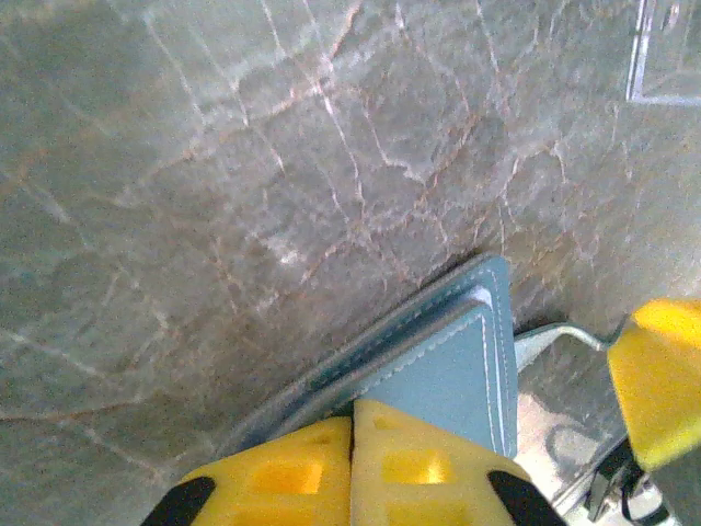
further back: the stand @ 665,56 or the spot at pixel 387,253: The stand @ 665,56.
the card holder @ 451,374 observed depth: 4.3 in.
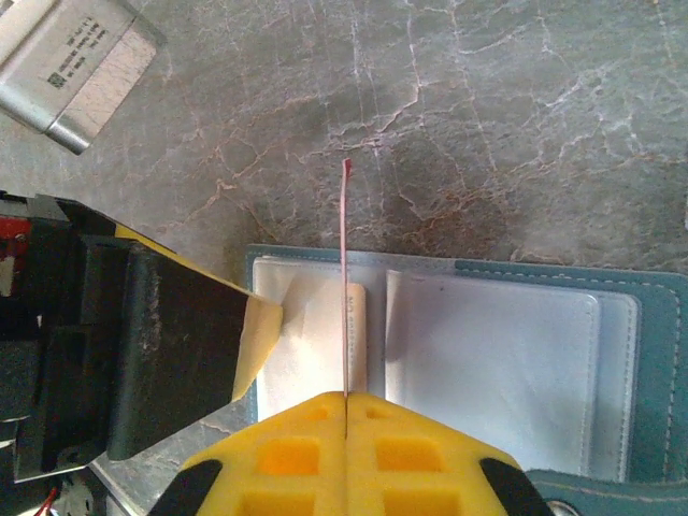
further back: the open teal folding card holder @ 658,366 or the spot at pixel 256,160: The spot at pixel 256,160.
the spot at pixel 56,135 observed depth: 4.4 in.
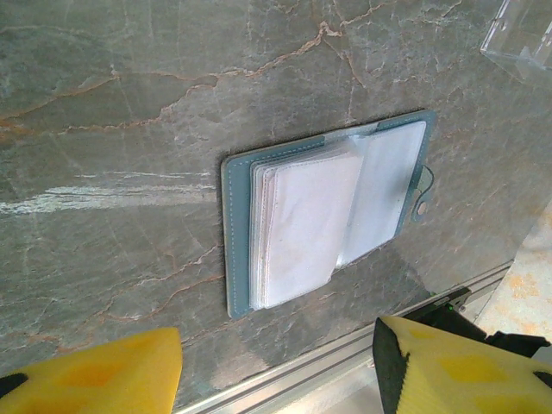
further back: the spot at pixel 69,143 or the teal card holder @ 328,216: The teal card holder @ 328,216.
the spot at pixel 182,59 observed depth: 4.7 in.
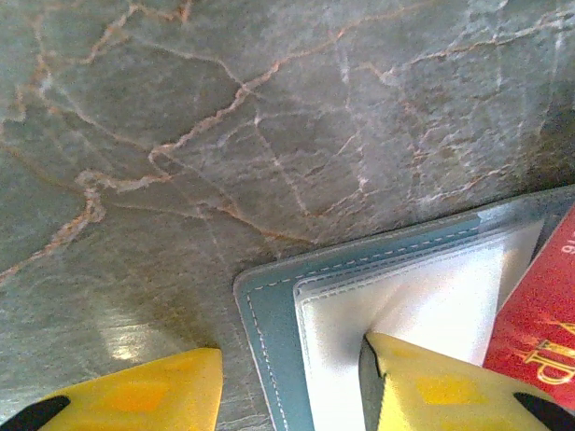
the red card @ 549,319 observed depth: 3.6 in.
